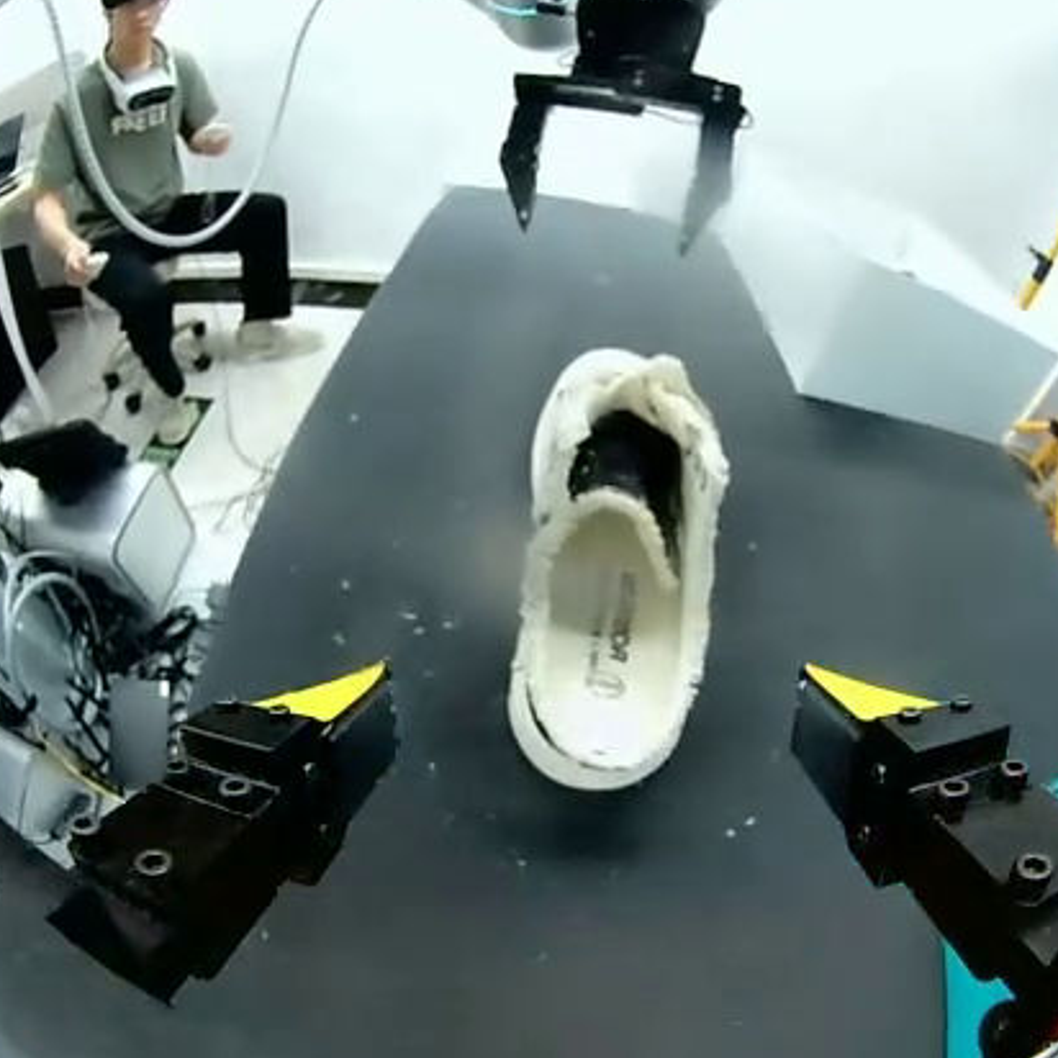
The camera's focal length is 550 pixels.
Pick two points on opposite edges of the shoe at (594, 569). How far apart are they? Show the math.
Real size ≈ 7.6 cm
Endpoints: (526, 563), (713, 580)
Apparent size = √((713 - 526)² + (580 - 563)²) = 188 px
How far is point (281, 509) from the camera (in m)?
0.27
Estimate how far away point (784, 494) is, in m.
0.37
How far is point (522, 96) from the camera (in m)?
0.25
